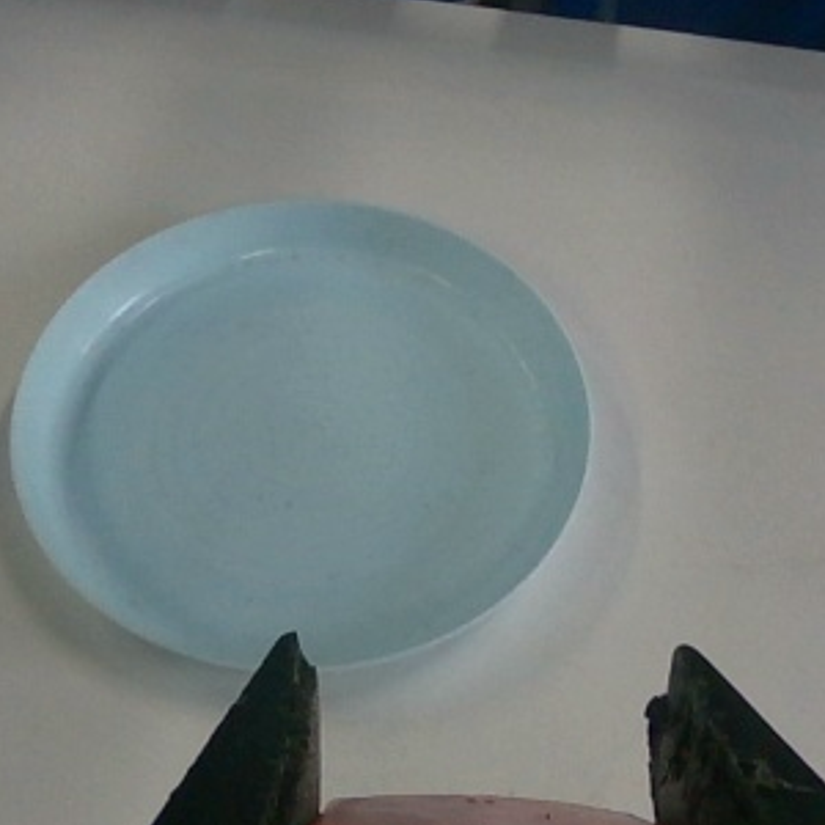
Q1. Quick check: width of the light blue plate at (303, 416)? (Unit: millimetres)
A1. 181 millimetres

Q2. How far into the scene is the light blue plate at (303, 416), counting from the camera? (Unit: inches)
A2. 14.6 inches

